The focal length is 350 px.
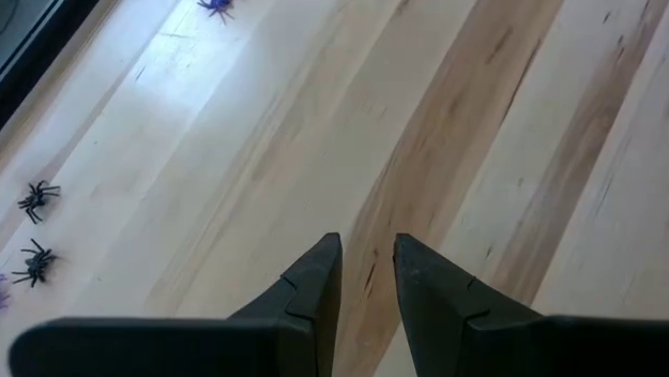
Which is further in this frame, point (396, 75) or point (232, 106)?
point (232, 106)

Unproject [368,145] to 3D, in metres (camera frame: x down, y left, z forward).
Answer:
(-0.024, -0.019, 0.192)

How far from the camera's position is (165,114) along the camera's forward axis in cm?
24.7

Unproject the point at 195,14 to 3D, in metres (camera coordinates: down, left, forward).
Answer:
(-0.136, 0.109, 0.272)

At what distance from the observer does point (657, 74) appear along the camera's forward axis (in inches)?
6.25

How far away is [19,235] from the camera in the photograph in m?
0.25

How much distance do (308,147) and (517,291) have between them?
0.423 feet

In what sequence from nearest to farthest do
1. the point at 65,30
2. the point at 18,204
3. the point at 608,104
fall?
the point at 608,104 → the point at 18,204 → the point at 65,30

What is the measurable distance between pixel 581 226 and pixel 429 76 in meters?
0.11

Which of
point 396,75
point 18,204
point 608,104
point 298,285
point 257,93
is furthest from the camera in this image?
point 18,204

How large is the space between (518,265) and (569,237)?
0.082ft

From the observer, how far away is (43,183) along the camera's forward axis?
0.26 meters

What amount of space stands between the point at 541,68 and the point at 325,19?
134mm

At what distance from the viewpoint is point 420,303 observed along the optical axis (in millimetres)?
79

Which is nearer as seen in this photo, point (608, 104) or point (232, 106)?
point (608, 104)

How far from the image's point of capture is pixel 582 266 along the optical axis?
0.14 m

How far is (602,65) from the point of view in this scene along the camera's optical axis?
0.550 ft

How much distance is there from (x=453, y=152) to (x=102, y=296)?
22.3cm

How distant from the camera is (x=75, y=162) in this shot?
0.26m

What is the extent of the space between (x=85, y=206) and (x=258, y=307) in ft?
0.79

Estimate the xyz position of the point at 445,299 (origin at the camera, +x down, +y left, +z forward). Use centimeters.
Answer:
(2.1, -2.1, 6.5)

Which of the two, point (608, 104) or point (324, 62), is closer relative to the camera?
point (608, 104)

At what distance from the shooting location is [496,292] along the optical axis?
6.7 centimetres
